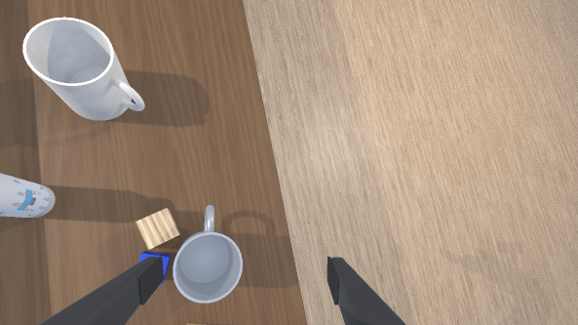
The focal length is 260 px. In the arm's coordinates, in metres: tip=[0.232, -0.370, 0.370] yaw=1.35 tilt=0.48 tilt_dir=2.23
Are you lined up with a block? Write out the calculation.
Block: at (158, 228)
Spot straight below the gripper: (210, 241)
Error right in the image ≈ -0.071 m
Error up in the image ≈ 0.020 m
Image right, in the arm's axes = (cos(yaw), sin(yaw)) = (cos(1.35), sin(1.35)) = (0.219, 0.976)
Image up, in the arm's axes = (-sin(yaw), cos(yaw)) = (-0.976, 0.219)
Move = error right * image right + error up * image up = -0.071 * (0.219, 0.976) + 0.020 * (-0.976, 0.219) = (-0.035, -0.065) m
Target = tip + move = (0.232, -0.370) + (-0.035, -0.065) = (0.197, -0.435) m
Distance to move = sqrt((-0.035)^2 + (-0.065)^2) = 0.074 m
Lined up (within 0.02 m)? 0.074 >= 0.02, so no
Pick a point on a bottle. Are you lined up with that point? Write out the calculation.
Bottle: at (7, 195)
Spot straight below the gripper: (210, 241)
Error right in the image ≈ -0.210 m
Error up in the image ≈ 0.053 m
Image right, in the arm's axes = (cos(yaw), sin(yaw)) = (cos(1.35), sin(1.35)) = (0.219, 0.976)
Image up, in the arm's axes = (-sin(yaw), cos(yaw)) = (-0.976, 0.219)
Move = error right * image right + error up * image up = -0.210 * (0.219, 0.976) + 0.053 * (-0.976, 0.219) = (-0.098, -0.193) m
Target = tip + move = (0.232, -0.370) + (-0.098, -0.193) = (0.134, -0.563) m
Distance to move = sqrt((-0.098)^2 + (-0.193)^2) = 0.216 m
Lined up (within 0.02 m)? 0.216 >= 0.02, so no
